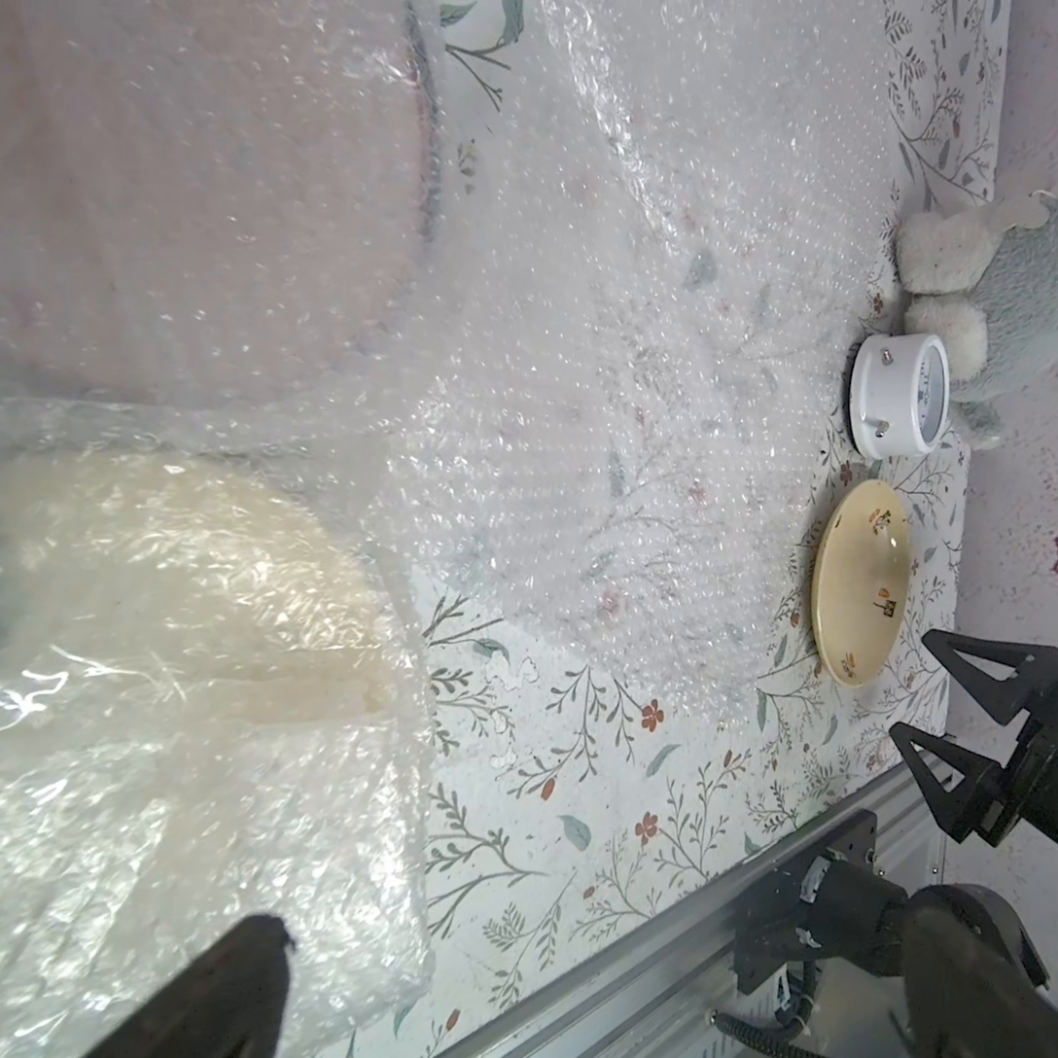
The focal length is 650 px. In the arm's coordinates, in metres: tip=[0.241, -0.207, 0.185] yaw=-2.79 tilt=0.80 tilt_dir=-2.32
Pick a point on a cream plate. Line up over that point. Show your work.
Cream plate: pixel (862, 569)
Where the gripper would land: (264, 684)
Gap right in the picture ~ 0.414 m
Gap up in the picture ~ -0.002 m
Picture right, in the arm's axes = (cos(yaw), sin(yaw)) = (cos(-2.79), sin(-2.79)) = (-0.939, -0.344)
Picture up, in the arm's axes = (-sin(yaw), cos(yaw)) = (0.344, -0.939)
Move = gap right * picture right + gap up * picture up = 0.414 * (-0.939, -0.344) + (-0.002) * (0.344, -0.939) = (-0.389, -0.141) m
Goal = tip + move = (0.241, -0.207) + (-0.389, -0.141) = (-0.148, -0.348) m
Distance to move = sqrt((-0.389)**2 + (-0.141)**2) = 0.414 m
Lined up before the move (within 0.02 m)? 0.414 >= 0.02, so no
